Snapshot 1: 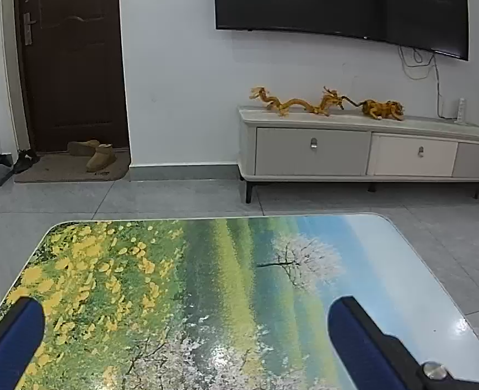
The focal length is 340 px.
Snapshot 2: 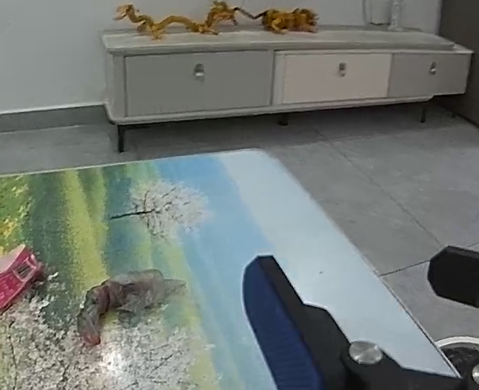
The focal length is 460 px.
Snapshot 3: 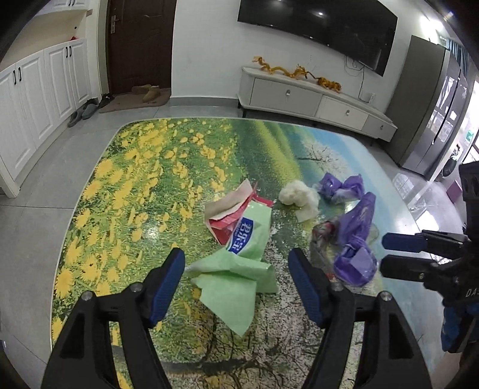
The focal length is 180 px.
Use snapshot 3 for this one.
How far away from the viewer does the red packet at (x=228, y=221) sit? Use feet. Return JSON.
{"answer_ft": 0.5}
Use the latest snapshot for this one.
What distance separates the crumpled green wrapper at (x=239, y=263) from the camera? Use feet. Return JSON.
{"answer_ft": 0.4}
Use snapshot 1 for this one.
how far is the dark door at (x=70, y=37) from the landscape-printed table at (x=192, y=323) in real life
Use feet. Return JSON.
{"answer_ft": 7.9}
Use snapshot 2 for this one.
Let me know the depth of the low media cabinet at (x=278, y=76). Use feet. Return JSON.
{"answer_ft": 5.8}
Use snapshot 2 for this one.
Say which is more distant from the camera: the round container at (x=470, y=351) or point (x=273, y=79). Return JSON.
{"answer": "point (x=273, y=79)"}
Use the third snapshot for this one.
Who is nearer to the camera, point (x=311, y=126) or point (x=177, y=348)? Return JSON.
{"answer": "point (x=177, y=348)"}
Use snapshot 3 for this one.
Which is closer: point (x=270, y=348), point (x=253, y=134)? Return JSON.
{"answer": "point (x=270, y=348)"}
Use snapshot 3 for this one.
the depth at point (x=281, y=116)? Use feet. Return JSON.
{"answer_ft": 4.9}
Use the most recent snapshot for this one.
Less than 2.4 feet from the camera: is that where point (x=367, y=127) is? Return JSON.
{"answer": false}
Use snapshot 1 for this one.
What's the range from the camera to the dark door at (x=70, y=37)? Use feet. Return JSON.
{"answer_ft": 6.7}
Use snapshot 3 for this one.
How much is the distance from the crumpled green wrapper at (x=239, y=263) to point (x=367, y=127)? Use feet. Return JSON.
{"answer_ft": 6.7}
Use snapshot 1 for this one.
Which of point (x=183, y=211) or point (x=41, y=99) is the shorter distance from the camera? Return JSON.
{"answer": "point (x=183, y=211)"}
